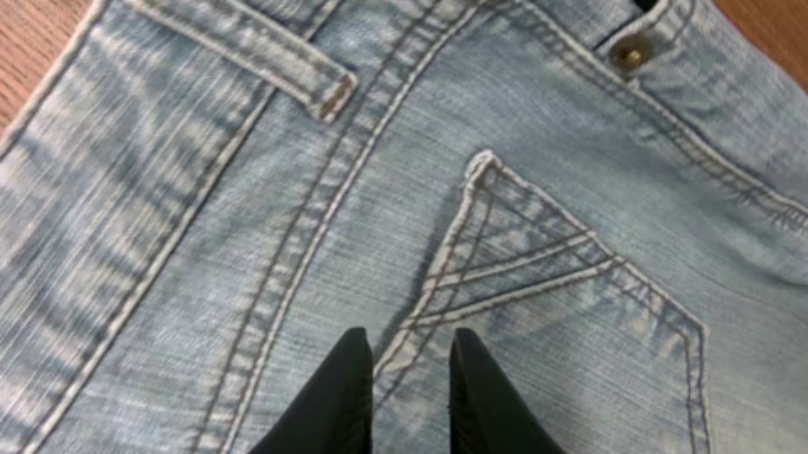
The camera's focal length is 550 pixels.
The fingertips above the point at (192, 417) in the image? Yes.
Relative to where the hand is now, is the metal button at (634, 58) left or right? right
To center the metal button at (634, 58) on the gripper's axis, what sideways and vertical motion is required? It's 71 millimetres right and 25 millimetres up in the gripper's frame.
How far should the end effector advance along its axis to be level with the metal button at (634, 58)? Roughly 102 millimetres ahead of the tips.
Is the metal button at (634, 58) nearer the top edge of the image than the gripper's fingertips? Yes.
